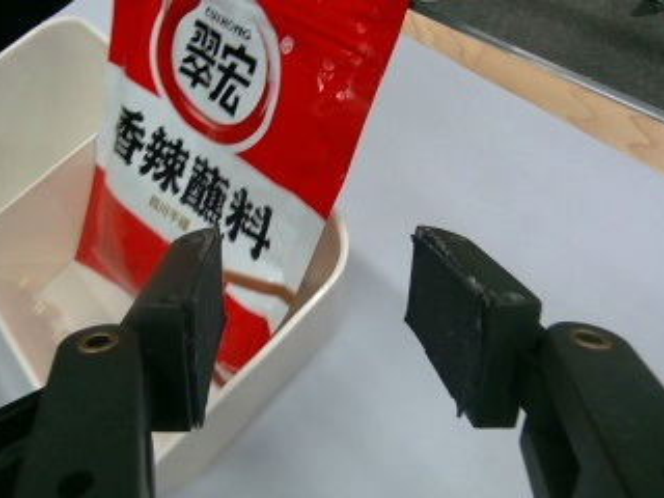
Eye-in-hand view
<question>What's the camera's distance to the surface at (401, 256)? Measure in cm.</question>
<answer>25.9</answer>
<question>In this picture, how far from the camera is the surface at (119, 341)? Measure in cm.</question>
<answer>6.8</answer>
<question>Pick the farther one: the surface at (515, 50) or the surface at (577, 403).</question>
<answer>surface at (515, 50)</answer>
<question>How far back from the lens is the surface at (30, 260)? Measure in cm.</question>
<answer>25.2</answer>
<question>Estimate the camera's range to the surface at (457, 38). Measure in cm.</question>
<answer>35.5</answer>
